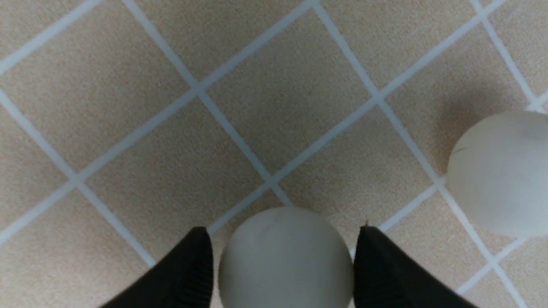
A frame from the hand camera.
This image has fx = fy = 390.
1. What depth would a depth sensor at the camera report for the point at [67, 199]?
121mm
2. Depth estimate for the point at [210, 93], please.
124mm
3. Where along the depth axis is the point at [394, 87], counting from the camera?
134mm
